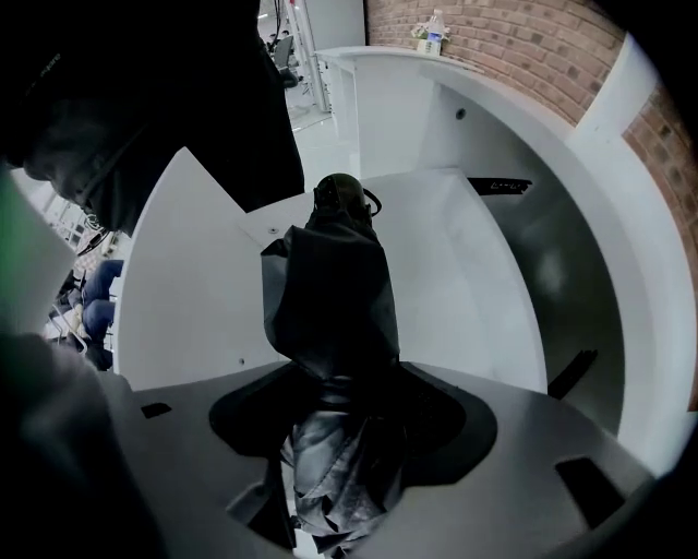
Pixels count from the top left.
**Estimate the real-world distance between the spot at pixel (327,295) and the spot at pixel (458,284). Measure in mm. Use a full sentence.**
distance from the spot at pixel (327,295) to the spot at pixel (458,284) is roughly 207 millimetres

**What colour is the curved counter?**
White

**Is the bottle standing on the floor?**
No, the bottle is standing up on the white counter ledge.

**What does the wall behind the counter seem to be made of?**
It seems to be made of brick.

